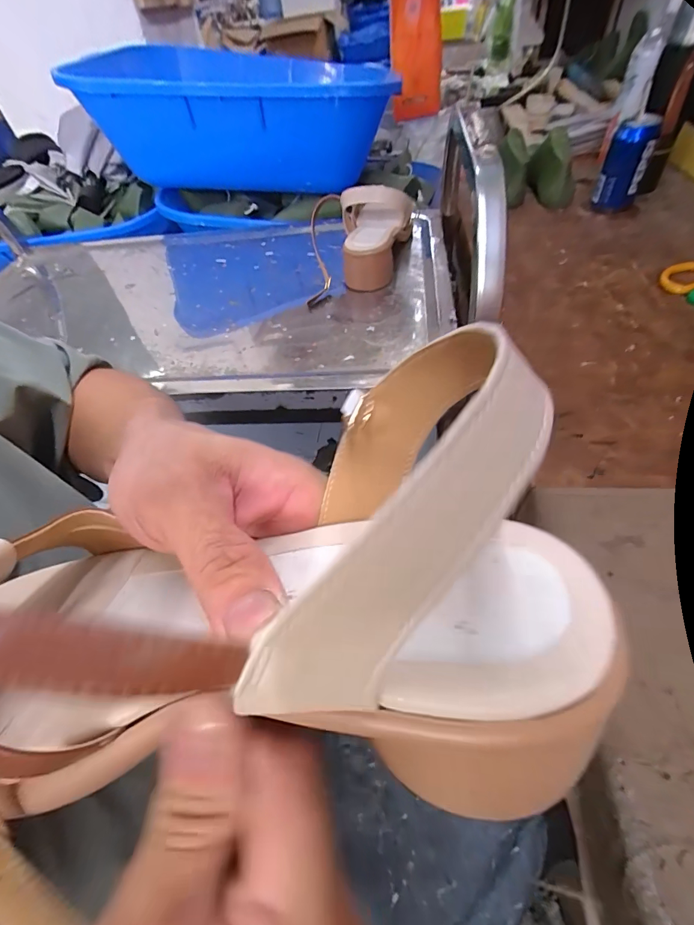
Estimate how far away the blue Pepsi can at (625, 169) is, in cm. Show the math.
Edge pixels: (645, 114), (607, 212)
Actual size ≈ 17.9 cm
Size in pixels = √((645 − 607)² + (212 − 114)²) = 105 px
Focal length ≈ 380 px
Distance from the camera = focal length × actual size ÷ size in pixels = 380 × 17.9 ÷ 105 = 64.8 cm
